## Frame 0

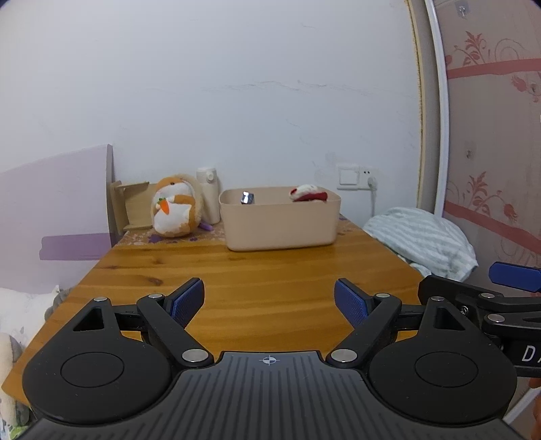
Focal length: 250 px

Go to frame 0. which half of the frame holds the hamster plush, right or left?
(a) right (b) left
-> (b) left
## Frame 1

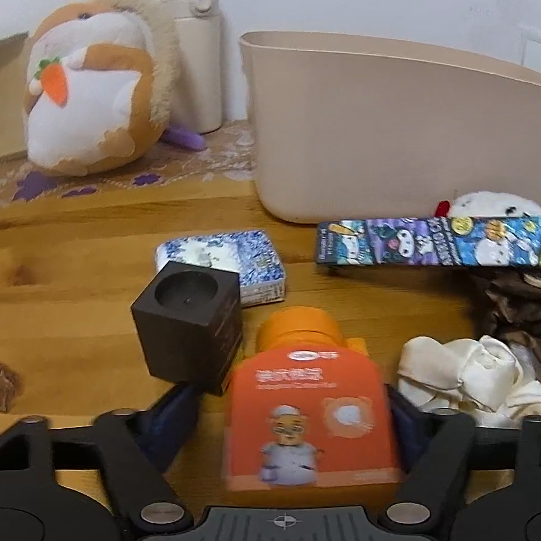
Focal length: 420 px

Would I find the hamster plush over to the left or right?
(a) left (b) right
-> (a) left
